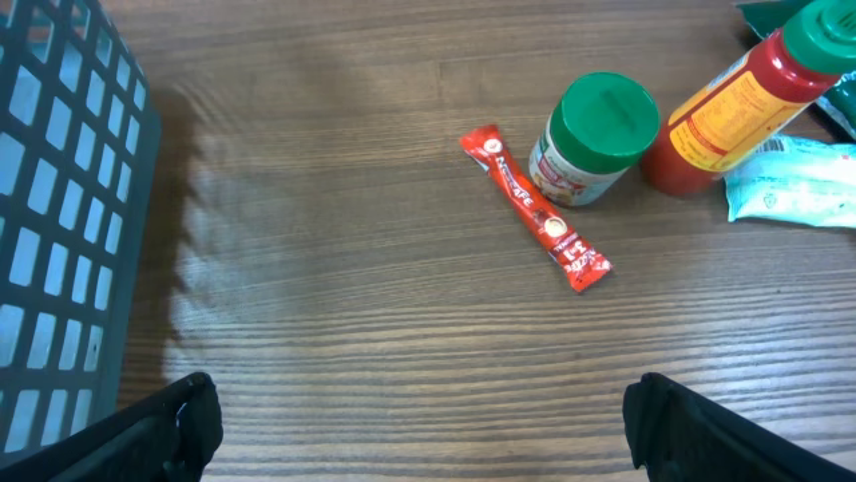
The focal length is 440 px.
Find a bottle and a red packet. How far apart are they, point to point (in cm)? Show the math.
Bottle: at (714, 131), depth ≈ 28.5 cm
Red packet: at (583, 263), depth ≈ 32.4 cm
Gap across the image ≈ 11.6 cm
Depth gap = 32.4 - 28.5 = 3.9 cm
Total distance = sqrt(gap across the image^2 + depth gap^2) = sqrt(11.6^2 + 3.9^2) = 12.2 cm
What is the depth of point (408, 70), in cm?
39.0
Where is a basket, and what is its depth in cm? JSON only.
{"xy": [78, 115], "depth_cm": 24.1}
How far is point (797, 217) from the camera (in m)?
0.339
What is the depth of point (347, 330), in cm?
31.6
